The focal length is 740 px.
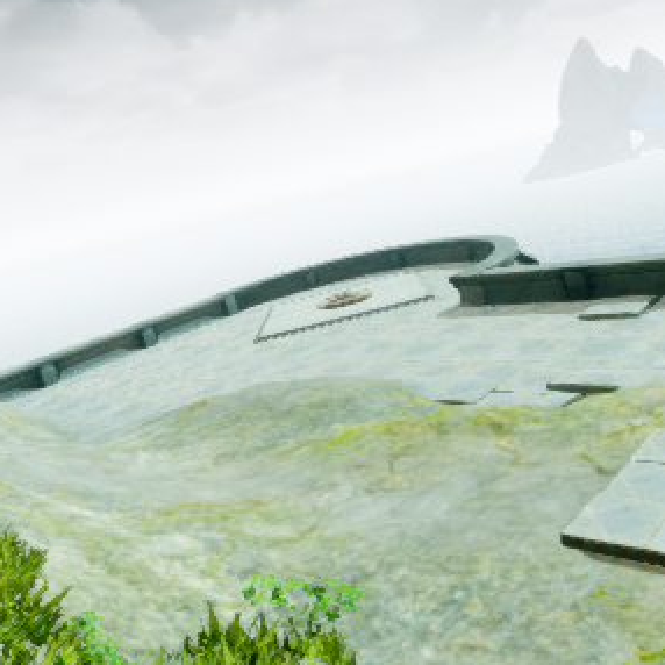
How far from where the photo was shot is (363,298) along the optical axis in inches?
986

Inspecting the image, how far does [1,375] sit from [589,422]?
19371 millimetres

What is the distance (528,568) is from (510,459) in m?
2.45

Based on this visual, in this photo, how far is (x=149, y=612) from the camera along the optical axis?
6942mm

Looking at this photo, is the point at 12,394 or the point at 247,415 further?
the point at 12,394

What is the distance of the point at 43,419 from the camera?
63.4 ft

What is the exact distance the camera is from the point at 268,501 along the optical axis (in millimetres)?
9667

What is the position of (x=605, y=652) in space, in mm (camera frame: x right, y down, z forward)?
(2000, 2253, 5790)

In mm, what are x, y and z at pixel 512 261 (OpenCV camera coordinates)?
(5509, -2222, 22262)

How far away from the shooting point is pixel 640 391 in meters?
10.3

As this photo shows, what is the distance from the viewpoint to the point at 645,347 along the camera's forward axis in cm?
1372

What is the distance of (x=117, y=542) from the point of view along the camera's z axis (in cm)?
796

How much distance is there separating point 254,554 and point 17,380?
18401mm

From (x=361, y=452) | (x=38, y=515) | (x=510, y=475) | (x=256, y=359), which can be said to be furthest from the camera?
(x=256, y=359)

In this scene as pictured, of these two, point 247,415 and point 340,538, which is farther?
point 247,415

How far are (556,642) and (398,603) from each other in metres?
1.50

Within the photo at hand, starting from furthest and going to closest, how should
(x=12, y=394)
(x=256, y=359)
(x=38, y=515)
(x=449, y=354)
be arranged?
(x=12, y=394) → (x=256, y=359) → (x=449, y=354) → (x=38, y=515)

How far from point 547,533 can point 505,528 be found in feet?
1.48

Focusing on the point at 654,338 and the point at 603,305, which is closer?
the point at 654,338

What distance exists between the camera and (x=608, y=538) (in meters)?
6.97

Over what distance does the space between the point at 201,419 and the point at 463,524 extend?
8.16 m

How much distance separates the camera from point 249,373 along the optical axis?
19.6 m

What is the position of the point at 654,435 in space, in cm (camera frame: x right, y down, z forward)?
(369, 112, 864)
